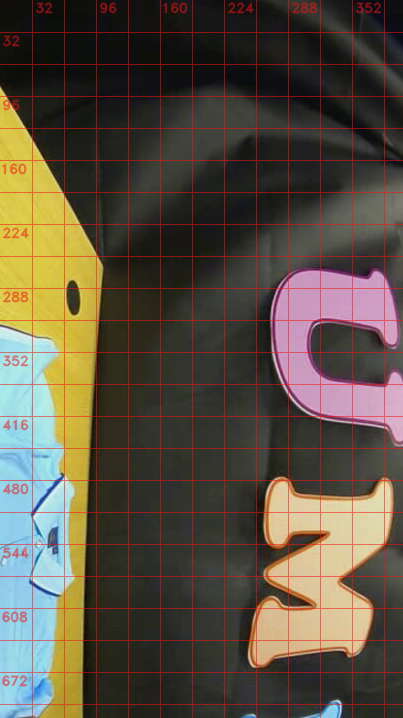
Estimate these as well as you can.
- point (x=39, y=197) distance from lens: 41.1 cm.
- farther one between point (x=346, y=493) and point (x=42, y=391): Point (x=346, y=493).
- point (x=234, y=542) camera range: 54.5 cm.
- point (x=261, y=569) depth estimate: 53.2 cm.
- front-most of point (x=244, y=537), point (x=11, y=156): Point (x=11, y=156).
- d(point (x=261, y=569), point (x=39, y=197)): 65.6 cm.
